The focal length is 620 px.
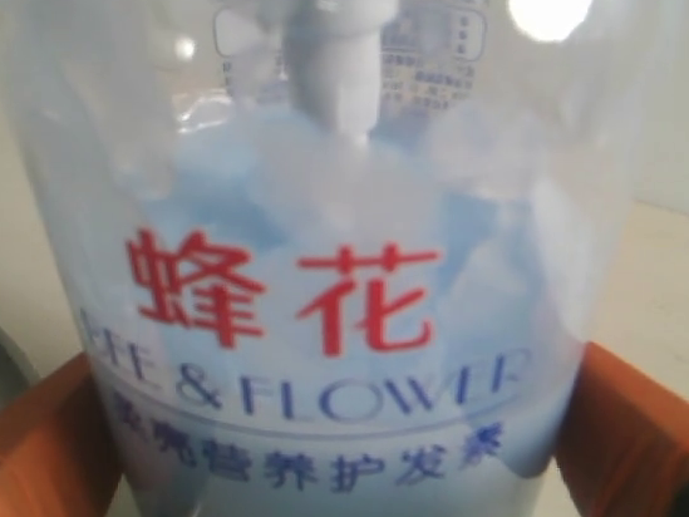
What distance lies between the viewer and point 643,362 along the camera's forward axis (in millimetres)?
290

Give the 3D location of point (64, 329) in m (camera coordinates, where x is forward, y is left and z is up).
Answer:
(0.246, 0.111, -0.028)

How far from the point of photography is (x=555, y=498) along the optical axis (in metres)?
0.227

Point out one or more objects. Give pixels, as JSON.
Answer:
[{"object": "bottle", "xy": [334, 256]}]

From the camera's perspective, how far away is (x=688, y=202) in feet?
1.304

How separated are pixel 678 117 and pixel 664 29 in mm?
56

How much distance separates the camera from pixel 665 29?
1.093 ft

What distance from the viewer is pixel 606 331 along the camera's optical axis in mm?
302

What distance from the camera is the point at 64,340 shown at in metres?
0.242

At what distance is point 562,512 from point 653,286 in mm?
162

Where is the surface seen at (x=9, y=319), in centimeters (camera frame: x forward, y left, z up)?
(24.4, 13.2, -2.4)

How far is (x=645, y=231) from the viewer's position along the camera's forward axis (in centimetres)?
38.0

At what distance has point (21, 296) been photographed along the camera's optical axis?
0.834 ft
